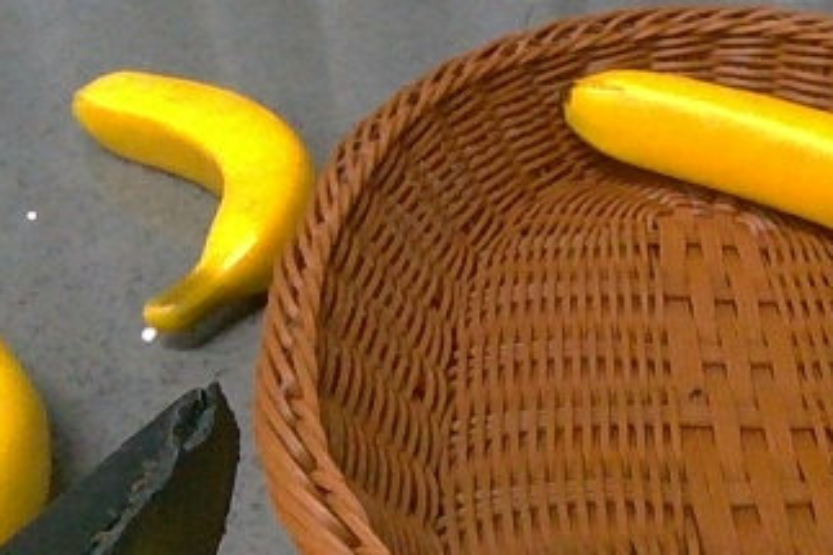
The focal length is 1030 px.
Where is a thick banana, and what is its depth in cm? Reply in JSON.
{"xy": [829, 169], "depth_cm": 36.3}
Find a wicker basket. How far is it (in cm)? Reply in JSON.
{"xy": [581, 406], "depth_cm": 31.3}
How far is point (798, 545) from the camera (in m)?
0.268
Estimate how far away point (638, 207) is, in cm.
40.6
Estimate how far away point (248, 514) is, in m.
0.292
